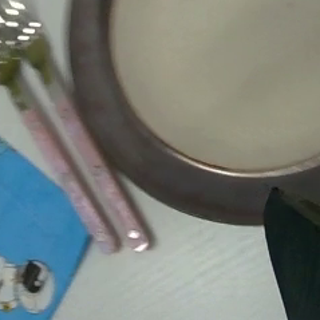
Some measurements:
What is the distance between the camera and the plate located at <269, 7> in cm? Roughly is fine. 29 cm
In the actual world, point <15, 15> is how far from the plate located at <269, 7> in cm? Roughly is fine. 19 cm
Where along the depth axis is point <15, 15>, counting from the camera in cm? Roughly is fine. 38 cm
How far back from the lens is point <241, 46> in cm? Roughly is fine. 30 cm
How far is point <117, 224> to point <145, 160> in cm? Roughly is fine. 6 cm
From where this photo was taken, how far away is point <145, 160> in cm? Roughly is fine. 30 cm
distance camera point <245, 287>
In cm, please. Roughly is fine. 29 cm
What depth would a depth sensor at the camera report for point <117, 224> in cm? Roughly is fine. 33 cm
